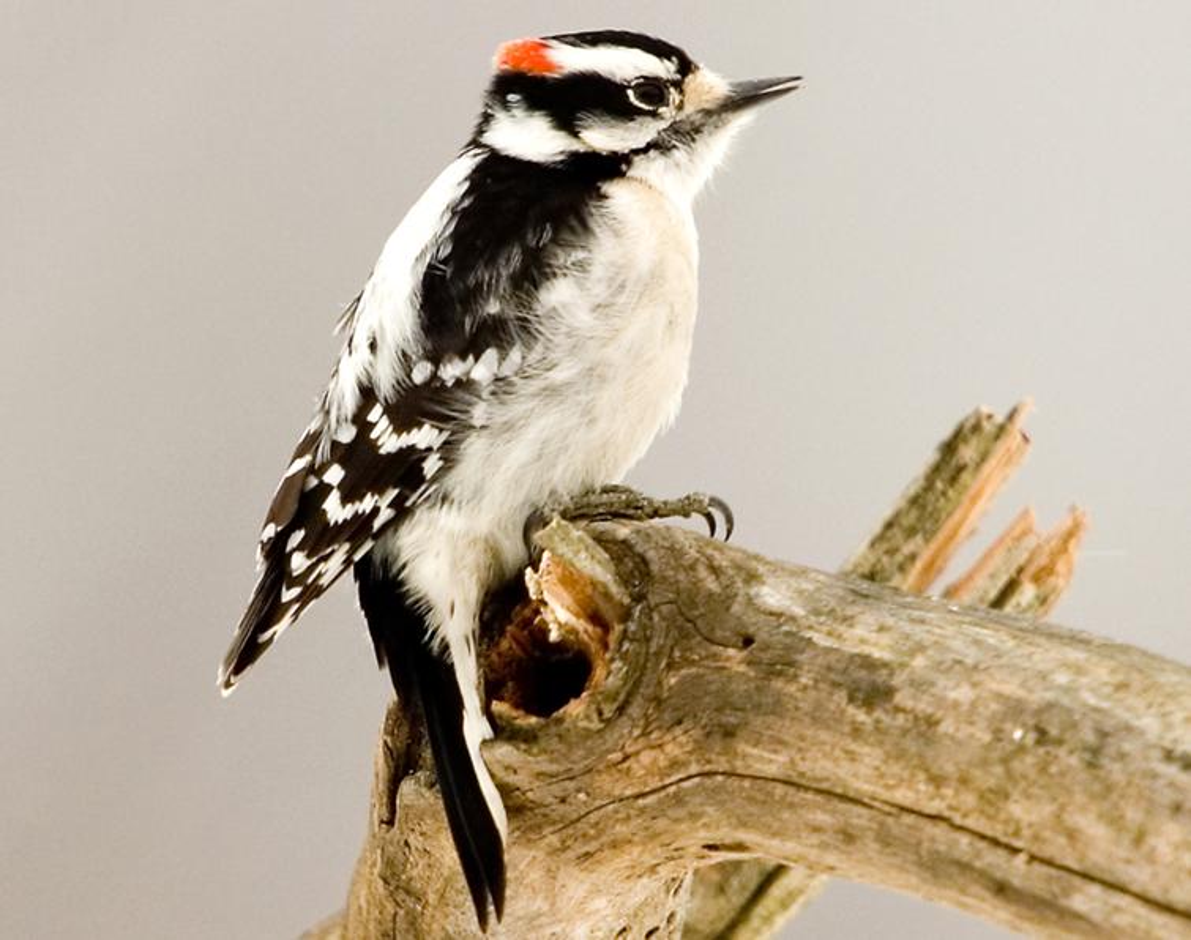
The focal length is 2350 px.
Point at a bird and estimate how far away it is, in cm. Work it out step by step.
Position in the image: (497, 377)
Edges: (478, 920), (642, 37)
Size in the image = √((642 − 478)² + (920 − 37)²) = 898 px
Physical size ≈ 14.2 cm
Distance = focal length × physical size ÷ size in the image = 2350 × 14.2 ÷ 898 = 37.2 cm
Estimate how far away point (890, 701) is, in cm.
31.6
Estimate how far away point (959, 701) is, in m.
0.311
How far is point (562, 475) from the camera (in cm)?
37.1
